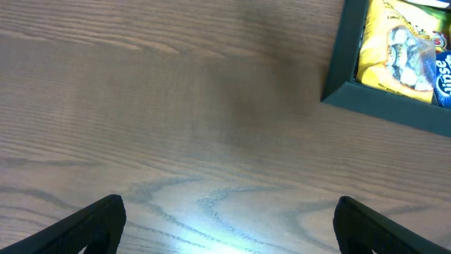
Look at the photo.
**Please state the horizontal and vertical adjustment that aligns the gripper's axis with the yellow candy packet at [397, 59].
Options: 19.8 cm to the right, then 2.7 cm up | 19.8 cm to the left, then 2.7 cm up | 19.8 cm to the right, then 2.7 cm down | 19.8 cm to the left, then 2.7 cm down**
19.8 cm to the right, then 2.7 cm up

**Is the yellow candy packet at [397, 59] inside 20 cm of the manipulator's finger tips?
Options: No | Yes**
No

